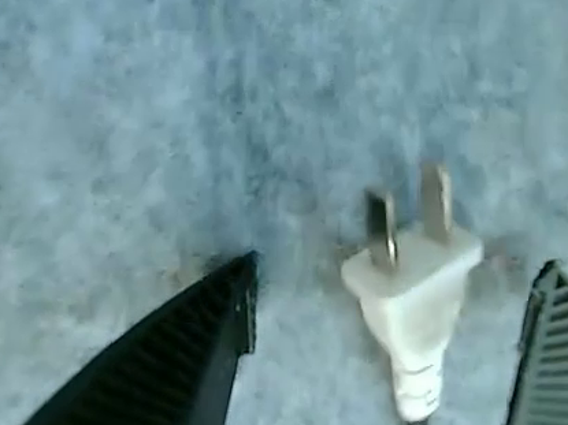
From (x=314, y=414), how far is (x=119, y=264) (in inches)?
2.10

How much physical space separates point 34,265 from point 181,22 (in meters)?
0.051

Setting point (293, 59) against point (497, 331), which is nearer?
point (293, 59)

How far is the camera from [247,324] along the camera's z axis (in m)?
0.116

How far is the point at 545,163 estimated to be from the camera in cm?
11.7

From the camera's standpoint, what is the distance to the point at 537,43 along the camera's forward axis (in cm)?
10.7

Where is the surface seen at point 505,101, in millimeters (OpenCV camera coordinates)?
(40, -20, 111)

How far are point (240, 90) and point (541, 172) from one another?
0.196 ft

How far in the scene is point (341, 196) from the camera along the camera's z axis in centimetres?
11.4

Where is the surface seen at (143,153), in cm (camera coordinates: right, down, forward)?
(-2.4, -1.0, 10.6)

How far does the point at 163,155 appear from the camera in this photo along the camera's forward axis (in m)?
0.106

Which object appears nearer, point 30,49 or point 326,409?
point 30,49

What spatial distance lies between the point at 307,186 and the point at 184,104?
0.087 feet

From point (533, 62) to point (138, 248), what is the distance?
3.07 inches

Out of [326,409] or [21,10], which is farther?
[326,409]

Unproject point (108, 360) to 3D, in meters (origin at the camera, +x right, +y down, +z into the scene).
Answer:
(-0.027, 0.023, 0.096)

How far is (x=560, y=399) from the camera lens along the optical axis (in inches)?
3.49

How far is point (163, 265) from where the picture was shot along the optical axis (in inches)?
4.52

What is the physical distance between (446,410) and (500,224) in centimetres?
4.5

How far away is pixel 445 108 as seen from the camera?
11.0 cm

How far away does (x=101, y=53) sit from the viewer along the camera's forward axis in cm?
9.9
